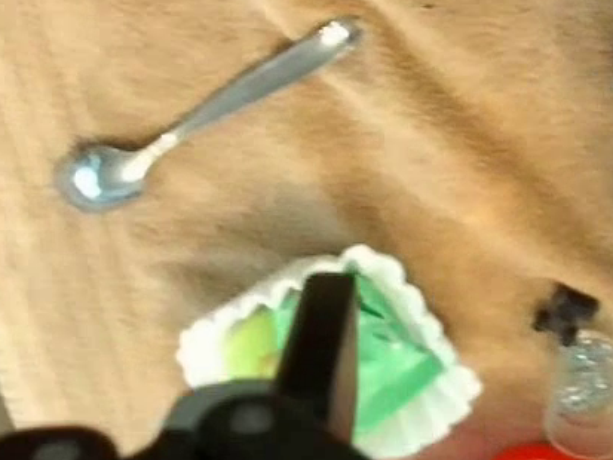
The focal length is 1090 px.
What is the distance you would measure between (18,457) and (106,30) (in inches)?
19.12

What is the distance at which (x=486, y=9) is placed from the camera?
0.52 metres

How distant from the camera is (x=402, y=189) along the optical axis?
0.58 m

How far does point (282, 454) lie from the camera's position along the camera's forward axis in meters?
0.11

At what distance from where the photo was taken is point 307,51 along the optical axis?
551 millimetres

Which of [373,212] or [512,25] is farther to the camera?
[373,212]

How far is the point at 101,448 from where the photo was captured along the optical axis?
0.11 metres

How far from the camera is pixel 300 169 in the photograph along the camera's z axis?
1.941 ft

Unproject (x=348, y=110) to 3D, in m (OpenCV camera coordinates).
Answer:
(0.022, -0.063, 0.568)

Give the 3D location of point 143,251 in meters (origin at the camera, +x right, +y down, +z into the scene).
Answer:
(-0.092, 0.012, 0.643)

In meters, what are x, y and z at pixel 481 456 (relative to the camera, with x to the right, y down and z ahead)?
(0.111, 0.142, 0.681)

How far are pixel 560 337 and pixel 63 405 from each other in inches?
12.81

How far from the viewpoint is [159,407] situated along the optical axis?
2.331ft

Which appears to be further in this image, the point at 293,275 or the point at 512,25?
the point at 293,275

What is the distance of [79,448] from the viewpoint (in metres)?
0.11

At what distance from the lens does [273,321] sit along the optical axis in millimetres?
588

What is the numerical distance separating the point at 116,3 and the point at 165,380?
24.7cm

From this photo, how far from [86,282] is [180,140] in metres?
0.12

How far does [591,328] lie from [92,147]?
0.30 meters

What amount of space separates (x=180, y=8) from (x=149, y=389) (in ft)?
0.85
